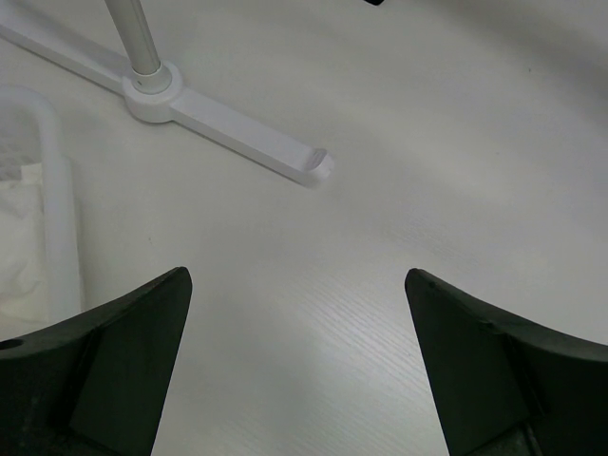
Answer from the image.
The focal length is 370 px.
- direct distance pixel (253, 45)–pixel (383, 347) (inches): 13.1
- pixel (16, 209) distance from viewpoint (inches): 9.6
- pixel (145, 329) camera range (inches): 4.2
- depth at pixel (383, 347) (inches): 12.3
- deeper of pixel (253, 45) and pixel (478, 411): pixel (253, 45)
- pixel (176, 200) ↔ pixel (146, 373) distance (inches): 10.0
